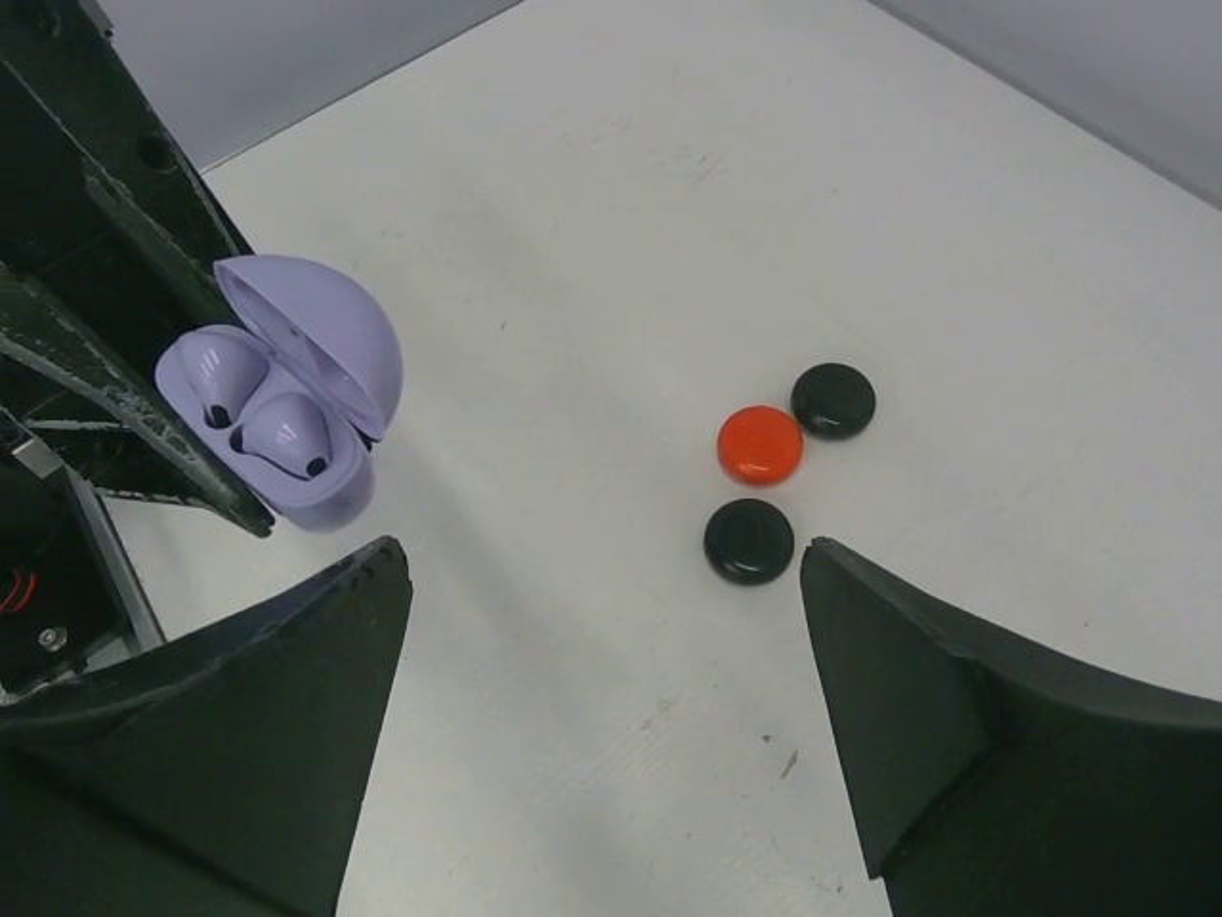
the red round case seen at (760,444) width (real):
5.0 centimeters
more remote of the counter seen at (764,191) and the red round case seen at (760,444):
the counter
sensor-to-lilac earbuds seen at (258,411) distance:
13.8 centimeters
